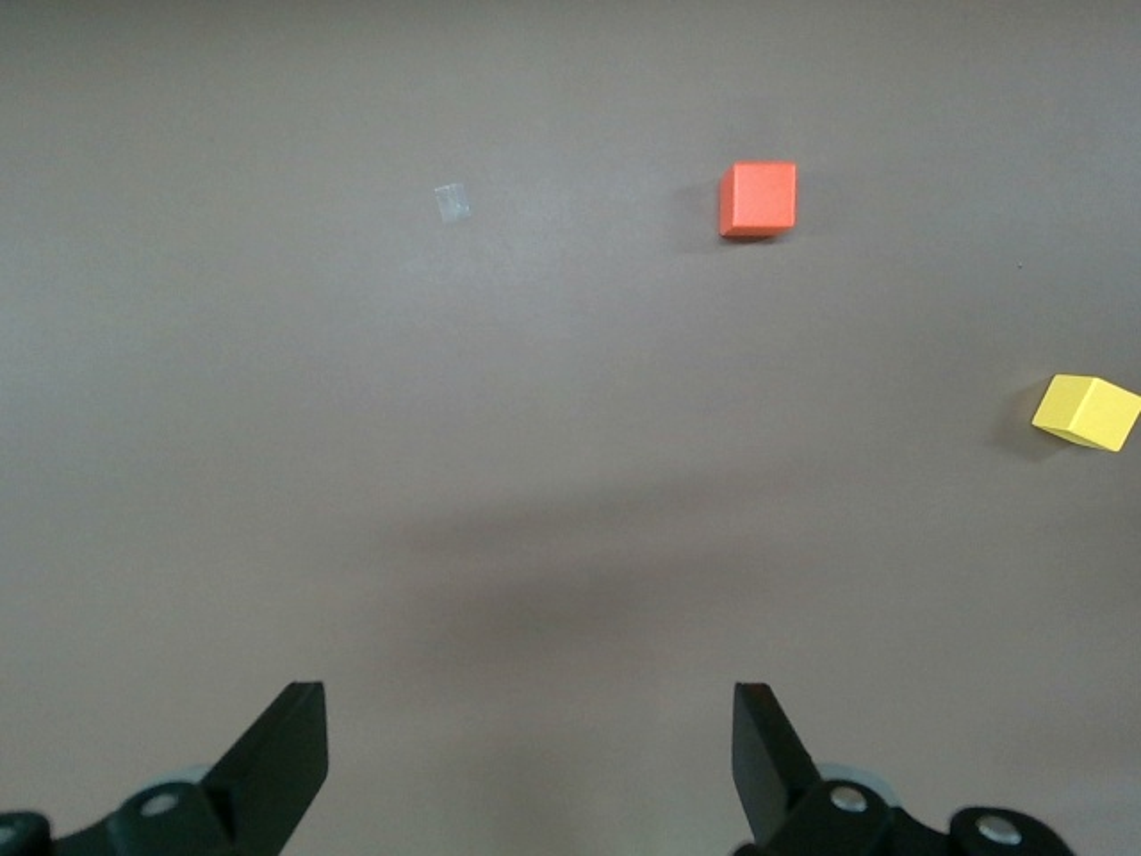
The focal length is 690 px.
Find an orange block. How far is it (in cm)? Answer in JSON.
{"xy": [758, 188], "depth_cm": 53.5}
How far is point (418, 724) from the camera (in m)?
0.64
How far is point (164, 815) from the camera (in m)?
0.10
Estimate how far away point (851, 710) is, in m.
0.65
